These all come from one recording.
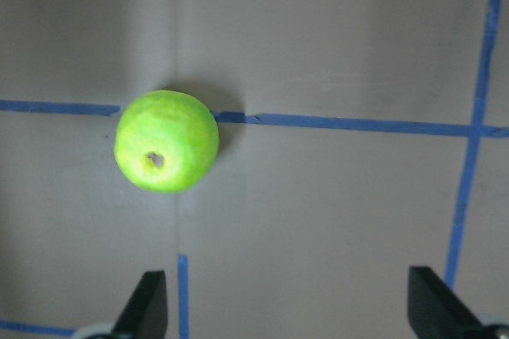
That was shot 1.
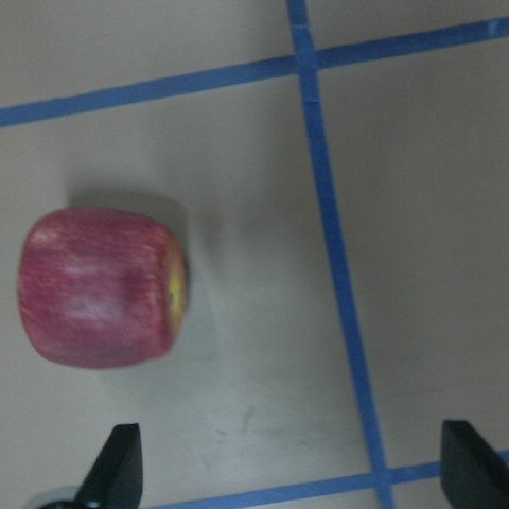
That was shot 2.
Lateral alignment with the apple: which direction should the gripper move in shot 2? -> left
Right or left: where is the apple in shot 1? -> left
